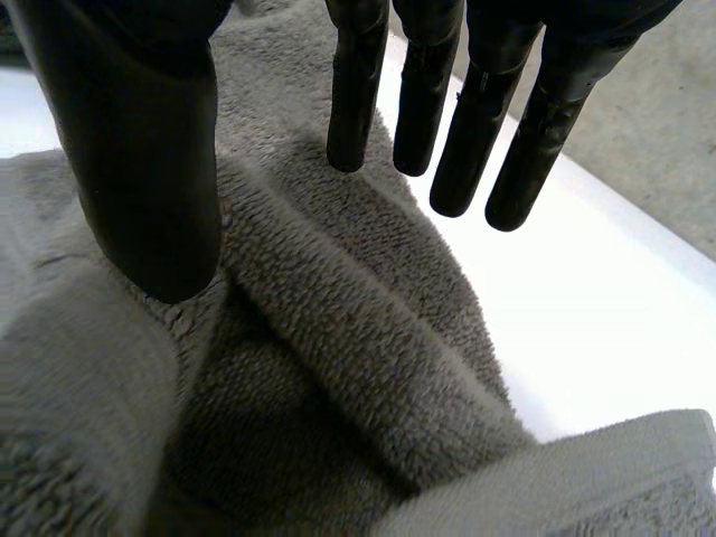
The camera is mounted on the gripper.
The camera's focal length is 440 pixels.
How much distance separates the camera from point column 611, row 219?
A) 0.535 m
B) 0.249 m
C) 0.116 m
D) 0.054 m
A
what depth is point column 601, row 284 at
A) 0.207 m
B) 0.922 m
C) 0.437 m
C
Checking: how far is point column 658, row 139 from my camera right now?
A) 1.219 m
B) 0.562 m
C) 5.725 m
D) 2.641 m
B
1 m: is point column 462, row 77 farther than that from the camera?
A) Yes
B) No
B
Distance of point column 639, row 238 from the lens?
A) 0.534 m
B) 0.838 m
A
How far apart are point column 658, row 139 and point column 611, row 219 in real space, point to point?
A) 0.276 m
B) 0.135 m
C) 0.567 m
D) 0.066 m
B
